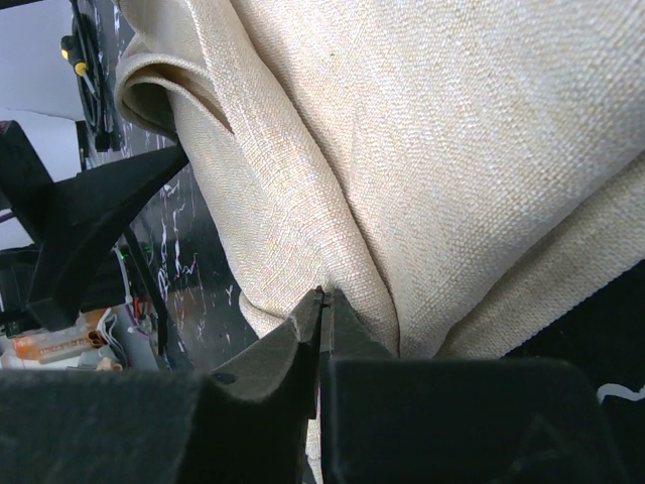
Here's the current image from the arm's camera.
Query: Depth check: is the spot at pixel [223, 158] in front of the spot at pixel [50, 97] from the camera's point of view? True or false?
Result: True.
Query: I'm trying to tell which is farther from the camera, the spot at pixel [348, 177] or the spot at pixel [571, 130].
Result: The spot at pixel [348, 177].
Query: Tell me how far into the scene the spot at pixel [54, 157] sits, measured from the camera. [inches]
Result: 26.2 inches.
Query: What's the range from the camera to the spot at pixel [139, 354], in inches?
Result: 23.6 inches.
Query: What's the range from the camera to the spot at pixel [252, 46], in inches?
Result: 6.2 inches.
